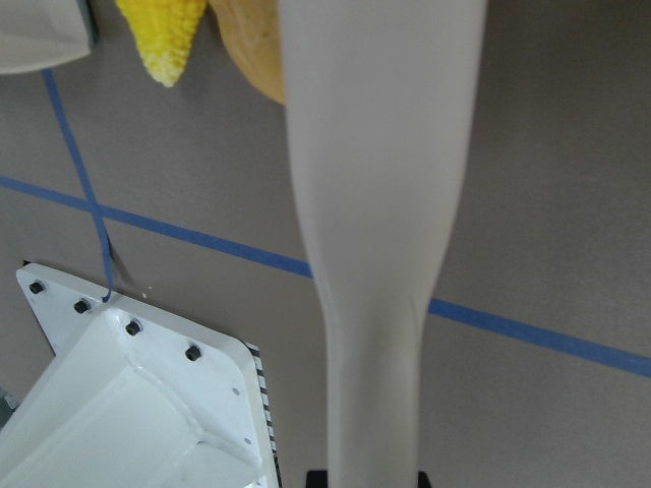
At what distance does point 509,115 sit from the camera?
17.1cm

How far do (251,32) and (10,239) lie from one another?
0.387m

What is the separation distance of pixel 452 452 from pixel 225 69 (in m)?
0.250

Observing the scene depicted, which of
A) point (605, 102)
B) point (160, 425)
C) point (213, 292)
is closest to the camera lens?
point (605, 102)

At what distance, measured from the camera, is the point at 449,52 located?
12.4 centimetres

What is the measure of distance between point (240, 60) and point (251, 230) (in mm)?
116

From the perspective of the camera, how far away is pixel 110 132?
0.284 metres

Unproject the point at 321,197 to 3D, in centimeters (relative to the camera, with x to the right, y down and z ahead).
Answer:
(-0.1, -1.3, 13.1)

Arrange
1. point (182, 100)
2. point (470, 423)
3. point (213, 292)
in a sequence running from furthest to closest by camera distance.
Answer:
point (213, 292), point (470, 423), point (182, 100)

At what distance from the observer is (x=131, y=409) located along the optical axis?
15.21 inches

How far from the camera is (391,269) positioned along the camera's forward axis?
131 mm

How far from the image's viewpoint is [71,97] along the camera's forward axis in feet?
0.932

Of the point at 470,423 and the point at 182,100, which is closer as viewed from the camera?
the point at 182,100

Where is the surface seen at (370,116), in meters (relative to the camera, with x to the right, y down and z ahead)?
(0.011, -0.033, 0.122)

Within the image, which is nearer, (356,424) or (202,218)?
(356,424)

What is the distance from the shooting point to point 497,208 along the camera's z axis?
191mm

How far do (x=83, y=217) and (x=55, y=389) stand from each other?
0.127 meters

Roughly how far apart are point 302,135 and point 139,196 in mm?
205

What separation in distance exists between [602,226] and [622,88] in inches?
1.99

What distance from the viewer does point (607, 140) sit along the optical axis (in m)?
0.160

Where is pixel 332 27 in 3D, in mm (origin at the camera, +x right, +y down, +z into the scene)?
(1, -54, 117)

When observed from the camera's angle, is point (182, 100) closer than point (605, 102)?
No

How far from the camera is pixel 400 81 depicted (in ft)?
0.395
